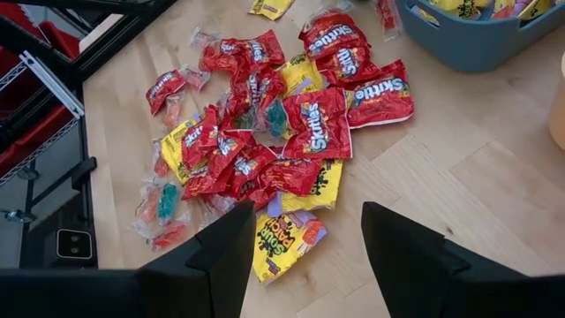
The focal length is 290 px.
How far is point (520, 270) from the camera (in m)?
0.207
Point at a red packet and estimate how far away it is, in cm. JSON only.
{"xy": [383, 102], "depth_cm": 29.6}
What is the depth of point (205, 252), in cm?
6.5
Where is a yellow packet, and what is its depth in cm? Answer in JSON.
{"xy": [291, 232], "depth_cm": 27.7}
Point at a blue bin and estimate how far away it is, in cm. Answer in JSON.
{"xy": [471, 44], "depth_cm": 23.8}
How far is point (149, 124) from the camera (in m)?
0.468
